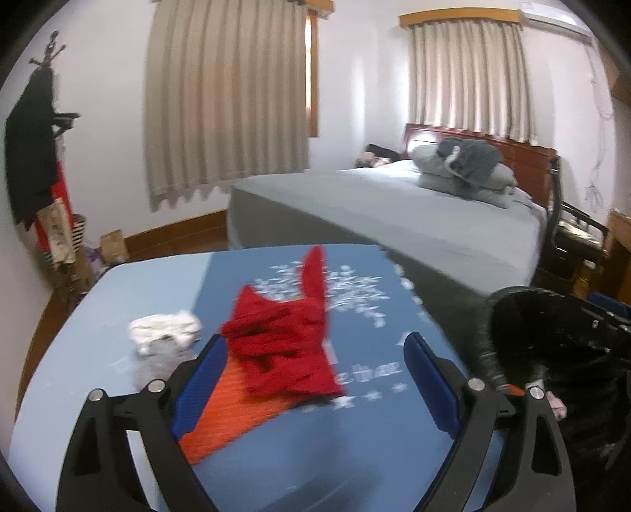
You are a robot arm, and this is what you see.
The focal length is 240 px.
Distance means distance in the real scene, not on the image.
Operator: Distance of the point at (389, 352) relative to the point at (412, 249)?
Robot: I get 43.2 cm.
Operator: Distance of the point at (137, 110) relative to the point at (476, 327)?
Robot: I get 219.5 cm.
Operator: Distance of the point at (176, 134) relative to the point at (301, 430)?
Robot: I get 198.4 cm.
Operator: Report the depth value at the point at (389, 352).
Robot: 23.8 cm or so.
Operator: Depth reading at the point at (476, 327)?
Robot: Close to 23.5 cm.
